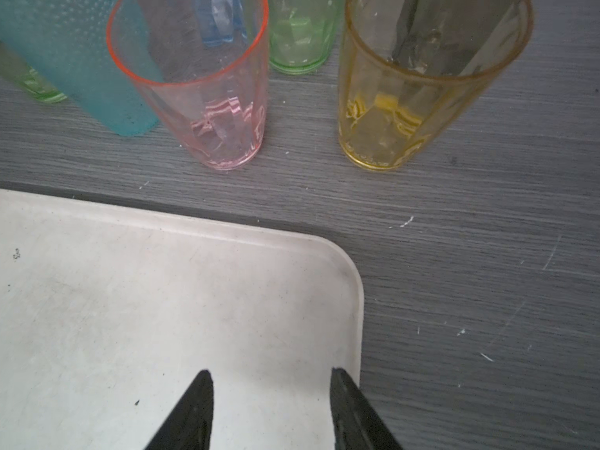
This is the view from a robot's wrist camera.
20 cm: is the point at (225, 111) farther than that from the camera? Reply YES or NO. NO
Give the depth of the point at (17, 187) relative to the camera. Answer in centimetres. 20.3 cm
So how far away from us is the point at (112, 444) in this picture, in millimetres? 147 mm
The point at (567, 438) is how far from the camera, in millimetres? 154 mm
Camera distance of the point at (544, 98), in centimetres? 22.5 cm
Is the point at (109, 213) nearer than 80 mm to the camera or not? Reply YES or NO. NO
